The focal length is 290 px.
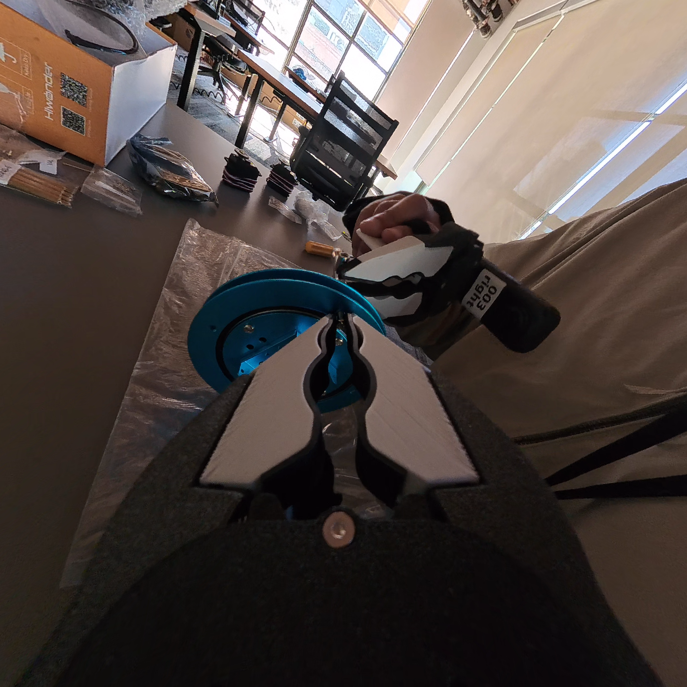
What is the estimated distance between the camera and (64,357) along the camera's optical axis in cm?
16.5

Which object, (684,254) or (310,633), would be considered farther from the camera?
(684,254)

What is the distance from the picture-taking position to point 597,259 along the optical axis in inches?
11.87

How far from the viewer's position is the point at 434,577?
46mm

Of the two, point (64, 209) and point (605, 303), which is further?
point (605, 303)

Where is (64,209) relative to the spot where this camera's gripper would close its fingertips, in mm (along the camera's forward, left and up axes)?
(79, 224, 93)

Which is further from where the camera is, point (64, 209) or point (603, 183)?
point (603, 183)

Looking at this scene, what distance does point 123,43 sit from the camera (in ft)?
1.171

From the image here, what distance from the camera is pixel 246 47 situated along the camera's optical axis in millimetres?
2986

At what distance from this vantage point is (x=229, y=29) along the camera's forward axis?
2.026 meters

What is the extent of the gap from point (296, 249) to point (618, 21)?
3889mm

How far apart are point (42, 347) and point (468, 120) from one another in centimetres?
507.4

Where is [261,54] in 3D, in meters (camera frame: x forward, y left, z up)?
(3.226, 0.915, 3.233)

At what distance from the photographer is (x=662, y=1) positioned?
207.4cm

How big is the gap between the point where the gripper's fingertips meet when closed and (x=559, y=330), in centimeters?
26.6

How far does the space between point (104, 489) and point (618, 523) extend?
31.8 centimetres

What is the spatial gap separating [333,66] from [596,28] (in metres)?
3.484

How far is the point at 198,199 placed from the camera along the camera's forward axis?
343mm

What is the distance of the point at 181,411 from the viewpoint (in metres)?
0.183

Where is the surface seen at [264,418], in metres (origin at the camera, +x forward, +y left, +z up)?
(0.078, 0.021, -0.020)

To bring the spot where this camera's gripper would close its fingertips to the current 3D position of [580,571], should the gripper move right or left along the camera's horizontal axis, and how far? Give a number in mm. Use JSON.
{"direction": "right", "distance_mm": 41}

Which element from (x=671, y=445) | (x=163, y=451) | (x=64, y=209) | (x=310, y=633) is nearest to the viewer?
(x=310, y=633)

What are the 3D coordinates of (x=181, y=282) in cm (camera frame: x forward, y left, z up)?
(25.3, 14.2, 5.4)

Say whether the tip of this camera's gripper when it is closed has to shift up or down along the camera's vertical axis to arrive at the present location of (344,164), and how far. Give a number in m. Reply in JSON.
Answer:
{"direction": "up", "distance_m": 1.238}

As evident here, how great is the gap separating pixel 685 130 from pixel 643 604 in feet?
8.975

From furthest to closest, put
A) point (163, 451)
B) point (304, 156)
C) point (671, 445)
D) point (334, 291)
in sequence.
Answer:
point (304, 156) → point (671, 445) → point (334, 291) → point (163, 451)

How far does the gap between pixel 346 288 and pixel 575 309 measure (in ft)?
0.905
